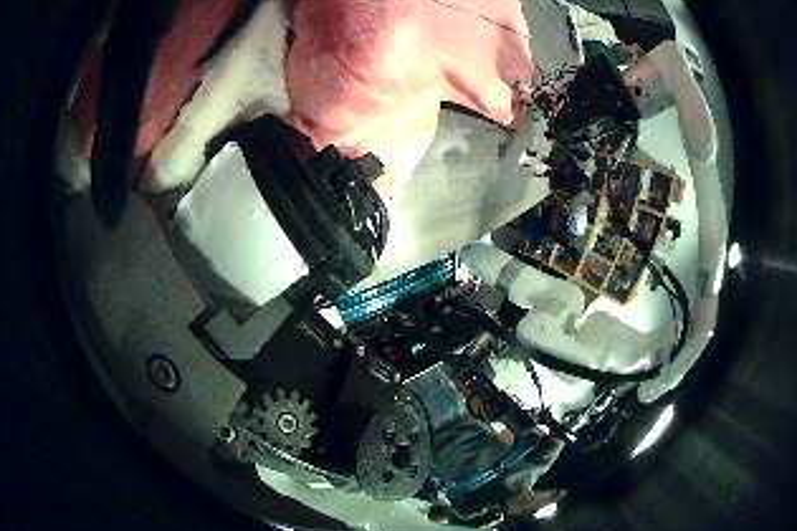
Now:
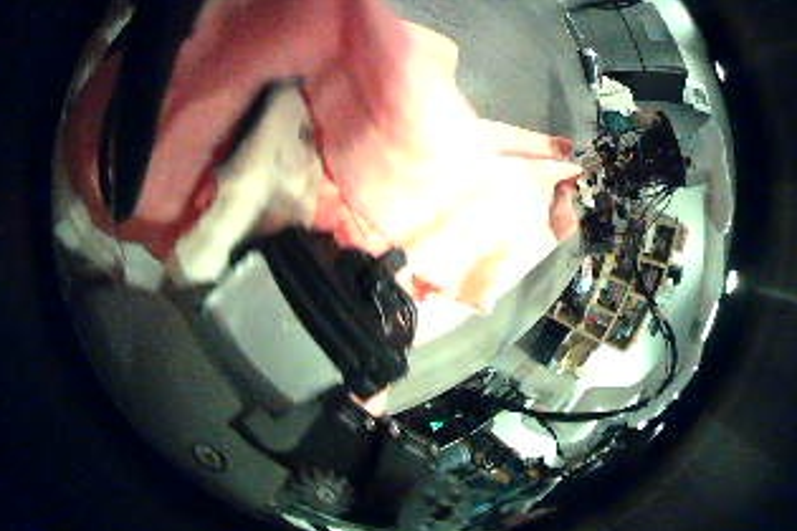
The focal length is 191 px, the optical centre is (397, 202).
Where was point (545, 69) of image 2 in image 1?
out of view
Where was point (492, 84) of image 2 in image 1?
out of view
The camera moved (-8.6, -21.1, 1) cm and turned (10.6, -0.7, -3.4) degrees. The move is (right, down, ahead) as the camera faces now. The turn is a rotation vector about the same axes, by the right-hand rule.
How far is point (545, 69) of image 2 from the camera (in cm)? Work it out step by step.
Same point in image 1: out of view, so can't triangulate
Depth by eye: about 24.3 cm
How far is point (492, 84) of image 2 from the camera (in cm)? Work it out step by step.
Same point in image 1: out of view, so can't triangulate
Depth by eye: about 18.6 cm
